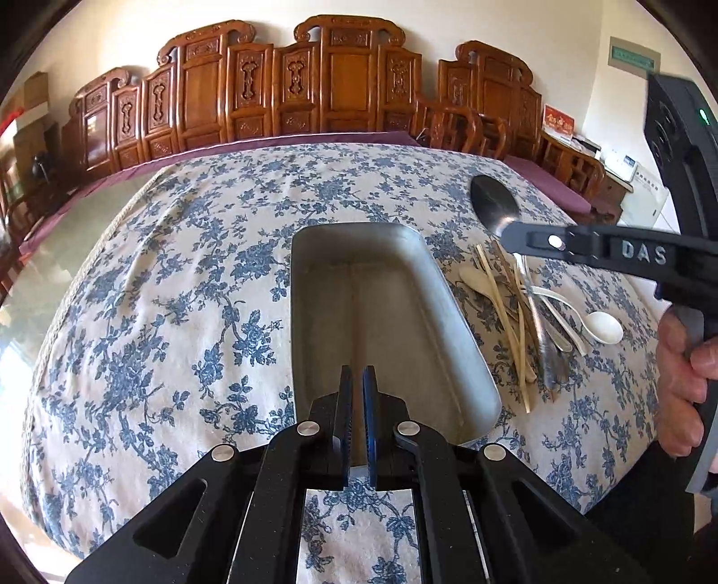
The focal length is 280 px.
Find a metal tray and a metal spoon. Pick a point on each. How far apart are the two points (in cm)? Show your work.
Metal tray: at (372, 298), depth: about 26.8 cm
Metal spoon: at (494, 205), depth: about 14.4 cm
Difference in the image plane: about 8.7 cm
Depth difference = 26.8 - 14.4 = 12.4 cm
Straight-line distance = sqrt(difference in the image plane^2 + depth difference^2) = sqrt(8.7^2 + 12.4^2) = 15.1 cm
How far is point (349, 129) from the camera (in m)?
1.114
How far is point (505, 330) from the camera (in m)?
0.242
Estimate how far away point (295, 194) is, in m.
0.407
